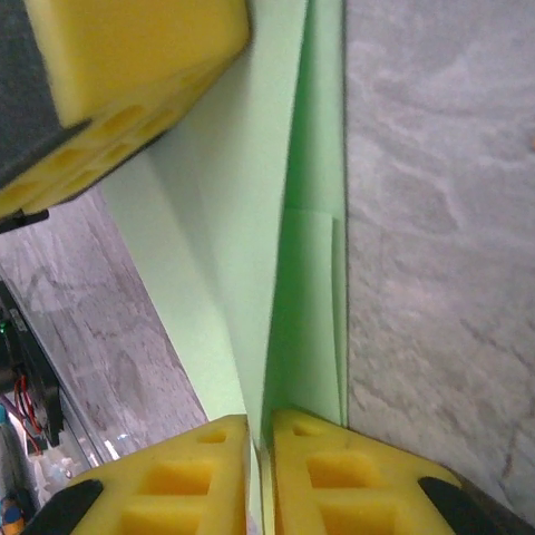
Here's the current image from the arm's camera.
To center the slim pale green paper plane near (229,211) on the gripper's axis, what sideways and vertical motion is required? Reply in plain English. You'd go 7 millimeters left and 44 millimeters up.
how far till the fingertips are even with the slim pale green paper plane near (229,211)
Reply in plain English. 17 millimeters forward.
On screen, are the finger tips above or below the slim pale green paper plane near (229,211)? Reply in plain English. In the photo, the finger tips are below the slim pale green paper plane near (229,211).
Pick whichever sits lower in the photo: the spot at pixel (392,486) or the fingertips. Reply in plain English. In the photo, the spot at pixel (392,486) appears lower than the fingertips.
